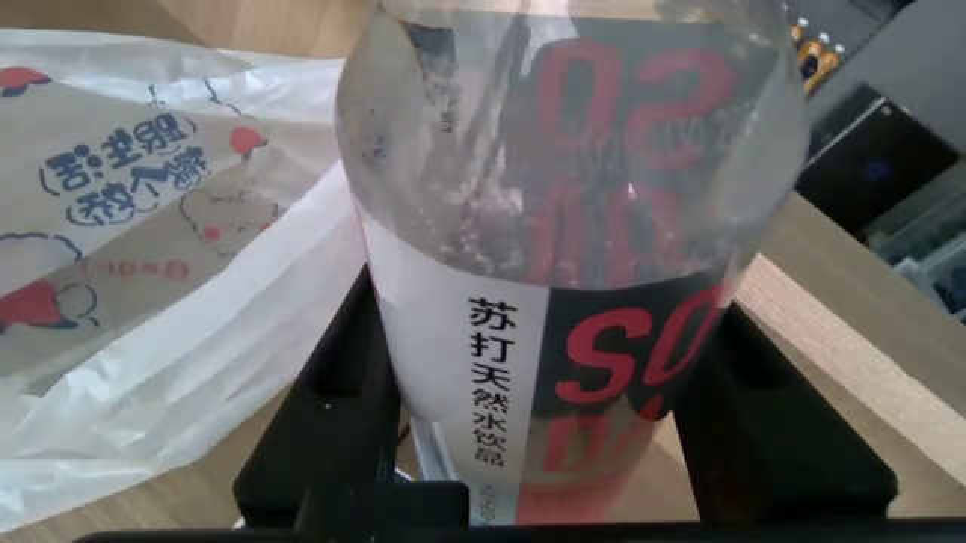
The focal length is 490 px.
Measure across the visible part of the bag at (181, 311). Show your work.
Real size ≈ 26.0 cm
Edges: (181, 46), (181, 463)
Apparent size = 463 - 46 = 417 px
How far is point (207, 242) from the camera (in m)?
0.391
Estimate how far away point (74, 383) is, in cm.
21.1
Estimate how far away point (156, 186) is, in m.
0.351
